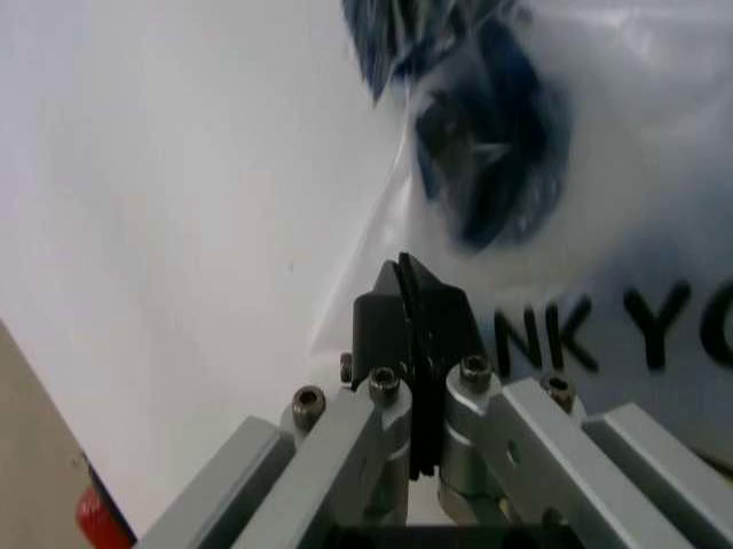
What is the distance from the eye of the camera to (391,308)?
0.112 m

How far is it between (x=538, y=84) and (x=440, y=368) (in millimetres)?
74

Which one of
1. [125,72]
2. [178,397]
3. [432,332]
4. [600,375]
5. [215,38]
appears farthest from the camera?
[178,397]

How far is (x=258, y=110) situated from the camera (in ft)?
0.627

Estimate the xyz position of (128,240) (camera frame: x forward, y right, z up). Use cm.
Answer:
(31.5, -20.0, 2.4)

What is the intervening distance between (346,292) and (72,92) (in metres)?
0.261

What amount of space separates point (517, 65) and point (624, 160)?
0.039 m

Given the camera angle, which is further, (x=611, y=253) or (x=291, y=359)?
(x=291, y=359)

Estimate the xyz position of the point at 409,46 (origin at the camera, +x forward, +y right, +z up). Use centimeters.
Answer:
(12.0, 1.5, 5.7)

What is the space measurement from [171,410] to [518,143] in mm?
390

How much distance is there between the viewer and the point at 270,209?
20.9 centimetres

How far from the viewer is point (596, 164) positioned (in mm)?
113

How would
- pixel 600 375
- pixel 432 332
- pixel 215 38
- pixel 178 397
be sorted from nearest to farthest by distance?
pixel 432 332, pixel 600 375, pixel 215 38, pixel 178 397

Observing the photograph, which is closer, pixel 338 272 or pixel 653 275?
pixel 653 275

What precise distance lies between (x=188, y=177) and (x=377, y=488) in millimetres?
212

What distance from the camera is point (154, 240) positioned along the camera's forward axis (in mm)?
290

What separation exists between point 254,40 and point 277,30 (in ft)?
0.051

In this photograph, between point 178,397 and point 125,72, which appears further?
point 178,397

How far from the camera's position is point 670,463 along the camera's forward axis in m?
0.063

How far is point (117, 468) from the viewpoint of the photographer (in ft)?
1.958

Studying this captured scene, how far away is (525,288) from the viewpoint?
13.6 cm

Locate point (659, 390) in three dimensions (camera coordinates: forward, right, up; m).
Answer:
(0.121, 0.099, -0.028)

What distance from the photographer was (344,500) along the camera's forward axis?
0.221 feet
